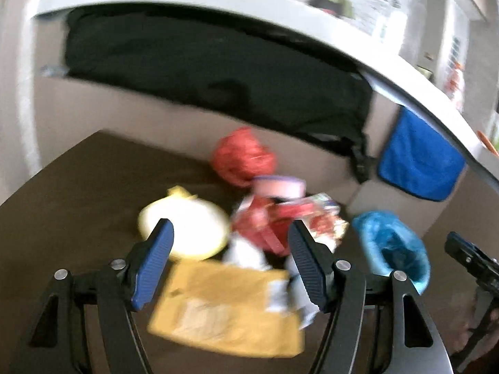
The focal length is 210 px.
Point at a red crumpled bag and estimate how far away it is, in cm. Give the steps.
Location: (243, 154)
Opposite edges: (222, 179), (261, 143)
Apparent size = sqrt((261 - 222)^2 + (179 - 143)^2) = 53 px
Physical size: about 9.0 cm
Distance = focal length * physical size / apparent size = 210 * 9.0 / 53 = 35.7 cm
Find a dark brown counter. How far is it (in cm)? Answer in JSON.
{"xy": [57, 195], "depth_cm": 22.8}
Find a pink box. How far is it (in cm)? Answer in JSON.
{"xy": [277, 185], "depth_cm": 30.6}
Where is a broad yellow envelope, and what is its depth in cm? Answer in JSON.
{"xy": [229, 312], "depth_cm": 17.3}
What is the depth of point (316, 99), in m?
0.34
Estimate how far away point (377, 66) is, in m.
0.28
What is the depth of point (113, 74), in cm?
34.9
